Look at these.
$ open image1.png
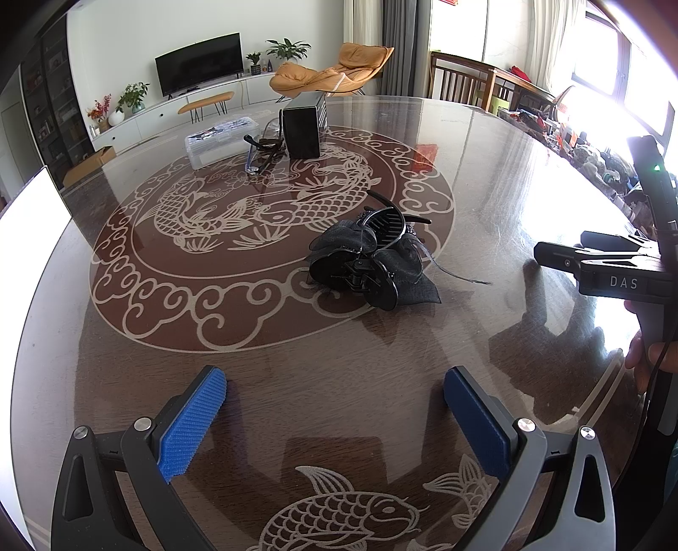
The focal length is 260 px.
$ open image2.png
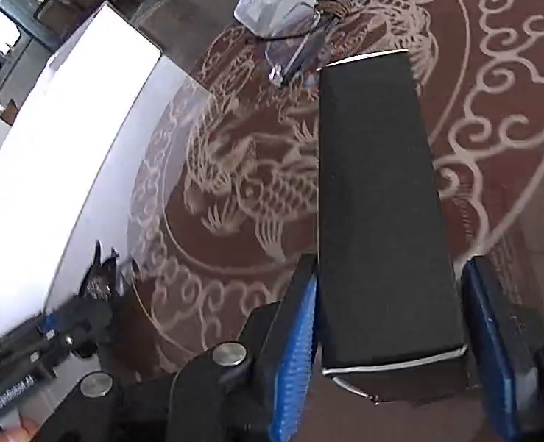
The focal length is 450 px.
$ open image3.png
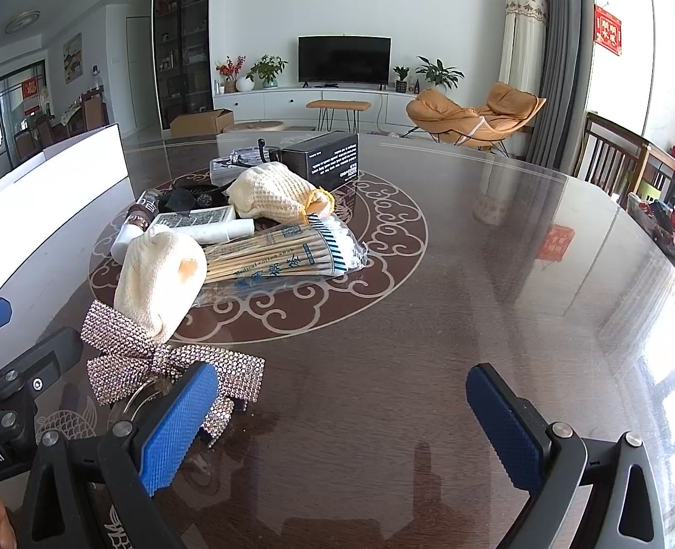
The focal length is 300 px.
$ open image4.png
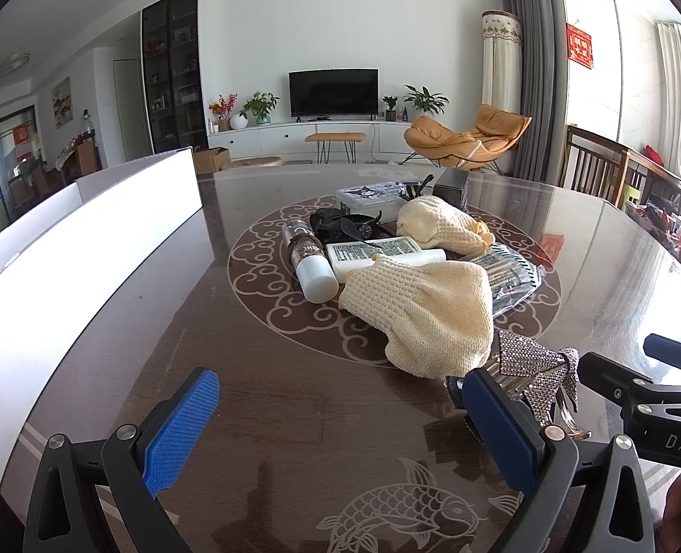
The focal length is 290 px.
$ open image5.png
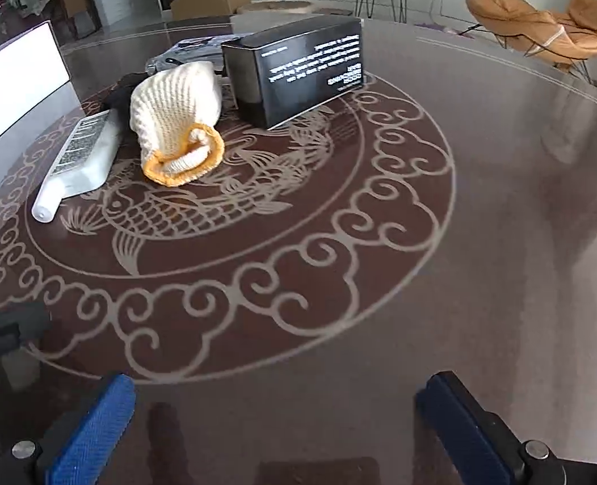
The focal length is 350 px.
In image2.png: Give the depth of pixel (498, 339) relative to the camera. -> 0.079 m
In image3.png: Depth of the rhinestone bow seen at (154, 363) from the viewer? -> 0.100 m
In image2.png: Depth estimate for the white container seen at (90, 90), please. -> 0.486 m
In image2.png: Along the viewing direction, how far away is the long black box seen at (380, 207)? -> 0.119 m
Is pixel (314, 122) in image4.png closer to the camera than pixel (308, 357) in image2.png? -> nope
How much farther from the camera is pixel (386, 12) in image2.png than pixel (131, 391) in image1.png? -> 0.140 m
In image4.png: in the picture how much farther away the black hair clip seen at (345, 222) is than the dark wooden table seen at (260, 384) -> 0.111 m
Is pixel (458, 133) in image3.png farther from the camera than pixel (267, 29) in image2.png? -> yep
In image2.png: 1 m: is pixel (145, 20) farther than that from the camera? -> nope
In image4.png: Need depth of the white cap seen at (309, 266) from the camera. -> 0.224 m
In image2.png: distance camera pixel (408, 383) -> 0.110 m
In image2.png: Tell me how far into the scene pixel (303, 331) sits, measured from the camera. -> 0.099 m
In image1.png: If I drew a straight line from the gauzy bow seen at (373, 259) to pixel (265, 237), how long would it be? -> 0.086 m
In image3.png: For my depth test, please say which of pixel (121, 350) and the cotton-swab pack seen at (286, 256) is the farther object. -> the cotton-swab pack seen at (286, 256)
